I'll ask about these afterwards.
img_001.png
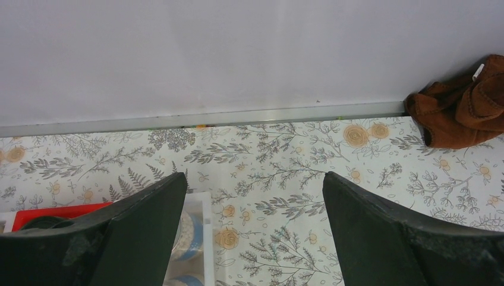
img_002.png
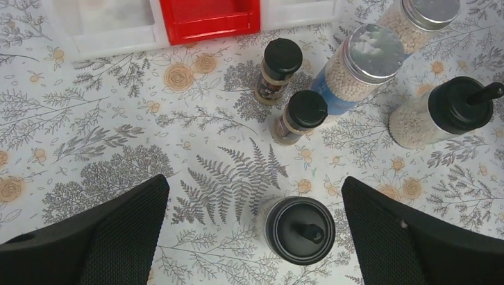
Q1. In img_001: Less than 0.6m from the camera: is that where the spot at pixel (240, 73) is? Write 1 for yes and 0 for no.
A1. 1

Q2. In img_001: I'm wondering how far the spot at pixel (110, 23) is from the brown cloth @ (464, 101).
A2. Roughly 0.459m.

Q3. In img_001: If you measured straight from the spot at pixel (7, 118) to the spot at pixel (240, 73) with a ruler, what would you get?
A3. Roughly 0.423m in a straight line.

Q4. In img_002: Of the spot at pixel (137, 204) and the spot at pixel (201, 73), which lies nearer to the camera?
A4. That would be the spot at pixel (137, 204).

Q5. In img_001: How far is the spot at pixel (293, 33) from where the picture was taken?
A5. The depth is 0.301m.

